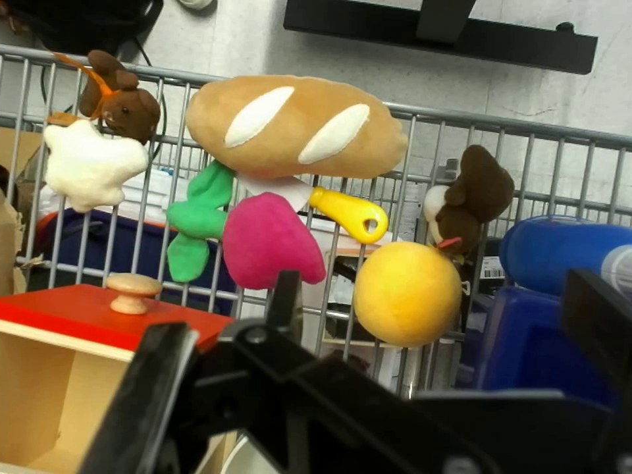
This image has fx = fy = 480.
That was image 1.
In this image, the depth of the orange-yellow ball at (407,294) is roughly 27.9 centimeters.
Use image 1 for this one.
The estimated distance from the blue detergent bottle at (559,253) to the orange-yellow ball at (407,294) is 8.5 centimeters.
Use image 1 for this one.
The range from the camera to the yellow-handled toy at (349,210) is 32.2 centimeters.
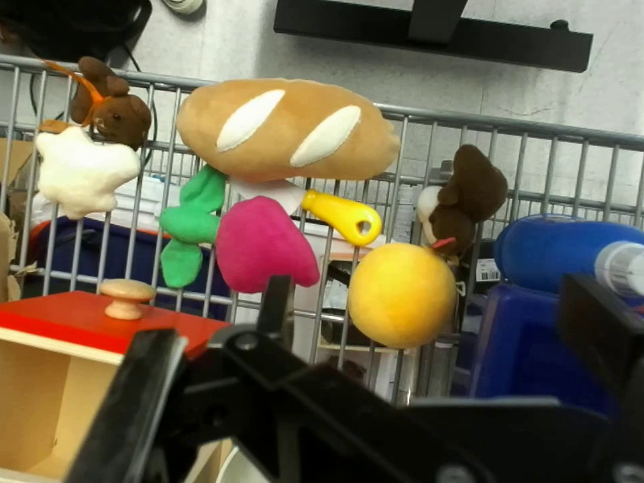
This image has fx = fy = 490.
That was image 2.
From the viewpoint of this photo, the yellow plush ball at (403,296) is 28.5 centimeters away.
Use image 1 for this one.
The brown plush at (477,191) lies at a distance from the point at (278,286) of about 18.3 centimeters.
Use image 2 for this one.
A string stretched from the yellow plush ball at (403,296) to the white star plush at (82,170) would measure 22.4 centimeters.
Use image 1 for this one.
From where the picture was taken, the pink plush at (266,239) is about 30.3 centimeters away.
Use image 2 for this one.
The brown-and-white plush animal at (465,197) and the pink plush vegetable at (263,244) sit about 12.6 centimeters from each other.
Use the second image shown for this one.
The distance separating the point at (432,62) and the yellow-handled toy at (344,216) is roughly 83.2 centimeters.
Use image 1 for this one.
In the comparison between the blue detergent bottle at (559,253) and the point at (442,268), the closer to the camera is the blue detergent bottle at (559,253).
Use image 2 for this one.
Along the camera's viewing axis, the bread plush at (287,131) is 28.8 centimeters out.
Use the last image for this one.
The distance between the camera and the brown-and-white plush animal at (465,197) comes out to 29.5 centimeters.
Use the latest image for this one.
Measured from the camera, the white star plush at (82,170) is 33.0 centimeters away.
